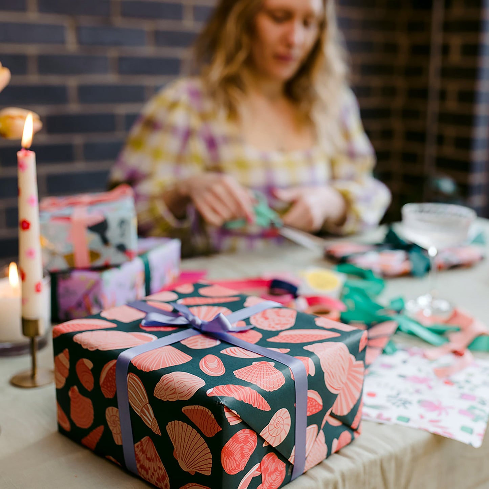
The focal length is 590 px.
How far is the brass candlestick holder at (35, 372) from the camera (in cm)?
78.1
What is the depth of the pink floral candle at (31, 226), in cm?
70.7
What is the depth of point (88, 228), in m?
0.923
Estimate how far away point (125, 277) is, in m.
0.928
